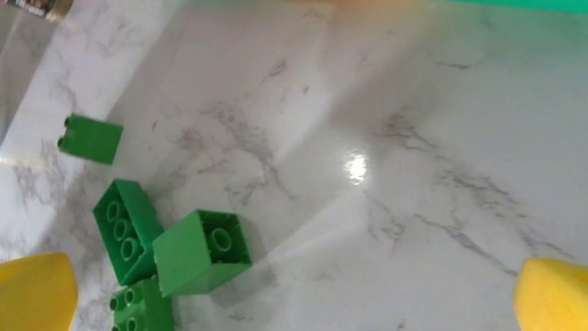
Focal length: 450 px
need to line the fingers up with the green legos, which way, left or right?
Left
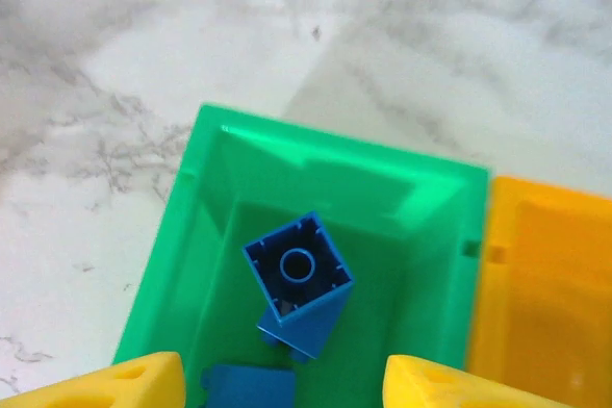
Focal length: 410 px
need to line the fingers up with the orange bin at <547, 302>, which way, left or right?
Right
